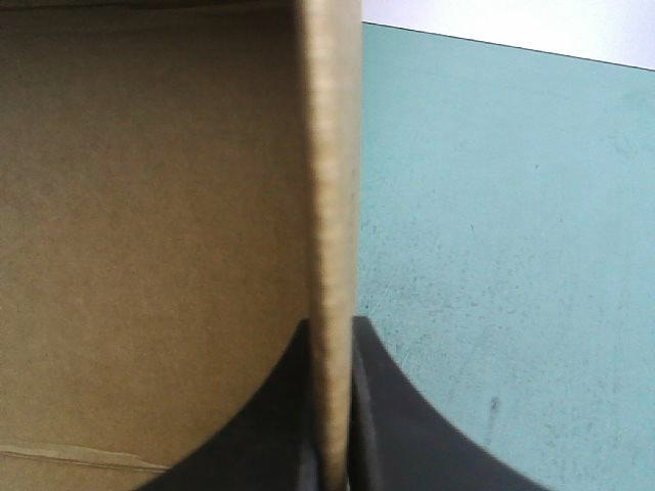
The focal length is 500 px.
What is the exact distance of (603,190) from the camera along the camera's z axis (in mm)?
450

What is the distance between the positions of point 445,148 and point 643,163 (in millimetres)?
175

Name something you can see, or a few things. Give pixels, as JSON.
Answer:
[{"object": "strip", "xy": [330, 225]}]

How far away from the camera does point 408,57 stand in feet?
1.73

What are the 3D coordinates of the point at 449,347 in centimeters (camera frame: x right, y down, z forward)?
(9.7, 9.8, 39.7)

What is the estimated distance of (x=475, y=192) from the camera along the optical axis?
1.494 feet

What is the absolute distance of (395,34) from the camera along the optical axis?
54.1 centimetres

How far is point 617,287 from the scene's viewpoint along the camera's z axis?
41.2 centimetres

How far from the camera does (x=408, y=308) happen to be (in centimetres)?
41.2

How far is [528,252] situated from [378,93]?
210 millimetres

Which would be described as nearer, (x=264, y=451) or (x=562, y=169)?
(x=264, y=451)

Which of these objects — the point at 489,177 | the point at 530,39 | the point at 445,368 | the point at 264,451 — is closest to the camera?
the point at 264,451

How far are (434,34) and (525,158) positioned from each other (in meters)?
0.17

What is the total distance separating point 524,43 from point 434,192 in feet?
0.66

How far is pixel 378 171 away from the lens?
469 mm

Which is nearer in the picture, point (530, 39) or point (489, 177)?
point (489, 177)

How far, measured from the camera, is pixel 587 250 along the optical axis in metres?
0.43

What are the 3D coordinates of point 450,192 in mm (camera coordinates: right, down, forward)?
(112, -26, 456)
